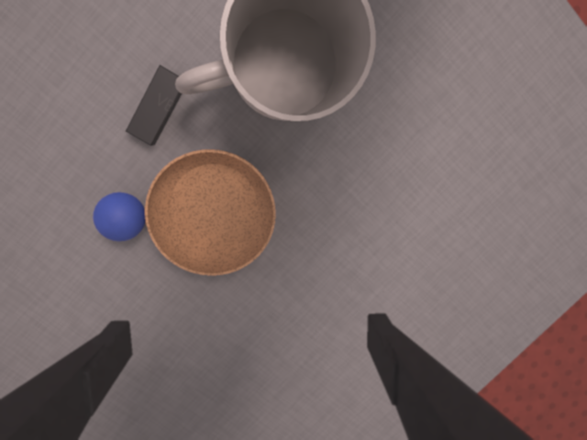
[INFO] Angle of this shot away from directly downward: 14 deg
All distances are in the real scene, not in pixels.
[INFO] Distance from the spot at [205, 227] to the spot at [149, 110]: 105 mm
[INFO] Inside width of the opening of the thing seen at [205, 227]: 98 mm
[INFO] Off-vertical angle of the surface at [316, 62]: 90 deg
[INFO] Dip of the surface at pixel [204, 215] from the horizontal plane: 0 deg
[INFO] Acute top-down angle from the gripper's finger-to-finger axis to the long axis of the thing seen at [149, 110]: 58 deg
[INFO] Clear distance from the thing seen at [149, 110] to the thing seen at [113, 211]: 43 mm
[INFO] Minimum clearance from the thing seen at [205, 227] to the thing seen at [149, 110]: 22 mm
